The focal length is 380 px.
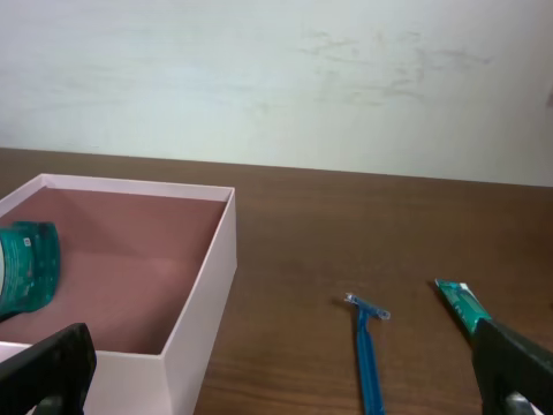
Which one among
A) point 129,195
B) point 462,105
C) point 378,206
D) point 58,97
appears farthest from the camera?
point 58,97

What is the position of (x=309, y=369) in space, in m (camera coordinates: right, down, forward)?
(0.025, 0.125, 0.289)

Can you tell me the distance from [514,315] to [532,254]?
0.126 m

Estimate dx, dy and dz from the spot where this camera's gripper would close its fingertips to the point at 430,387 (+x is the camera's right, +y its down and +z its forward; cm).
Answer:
(11.6, 10.0, 18.4)

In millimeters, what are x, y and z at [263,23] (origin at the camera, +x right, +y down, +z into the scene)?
(-19, -261, 528)

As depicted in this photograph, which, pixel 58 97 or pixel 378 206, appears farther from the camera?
pixel 58 97

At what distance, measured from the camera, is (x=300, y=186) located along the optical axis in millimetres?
570

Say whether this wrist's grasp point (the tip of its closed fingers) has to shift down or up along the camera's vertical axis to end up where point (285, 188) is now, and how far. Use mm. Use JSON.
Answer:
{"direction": "up", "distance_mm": 63}

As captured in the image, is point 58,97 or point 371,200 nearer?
point 371,200

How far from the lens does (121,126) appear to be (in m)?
0.622

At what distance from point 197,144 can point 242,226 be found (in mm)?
227

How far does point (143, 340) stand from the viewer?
0.306 m

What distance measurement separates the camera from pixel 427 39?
519 mm

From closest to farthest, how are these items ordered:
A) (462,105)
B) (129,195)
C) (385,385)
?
(385,385)
(129,195)
(462,105)

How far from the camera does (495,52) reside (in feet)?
1.703

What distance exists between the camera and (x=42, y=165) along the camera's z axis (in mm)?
601

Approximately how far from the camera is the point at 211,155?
63.3cm

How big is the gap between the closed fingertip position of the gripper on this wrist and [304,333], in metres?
0.238

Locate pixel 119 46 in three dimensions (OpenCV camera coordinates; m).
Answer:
(-0.238, -0.243, 0.559)

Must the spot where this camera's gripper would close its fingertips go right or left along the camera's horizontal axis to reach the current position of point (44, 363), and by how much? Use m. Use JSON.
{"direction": "left", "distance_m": 0.047}

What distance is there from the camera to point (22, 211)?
32.7cm

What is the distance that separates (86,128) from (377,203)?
49.2 cm

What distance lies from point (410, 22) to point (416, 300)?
1.239 feet

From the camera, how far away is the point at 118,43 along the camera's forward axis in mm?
556

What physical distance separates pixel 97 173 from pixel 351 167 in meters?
0.409

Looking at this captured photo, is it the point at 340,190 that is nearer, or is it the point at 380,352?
the point at 380,352

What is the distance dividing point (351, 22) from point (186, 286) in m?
0.414
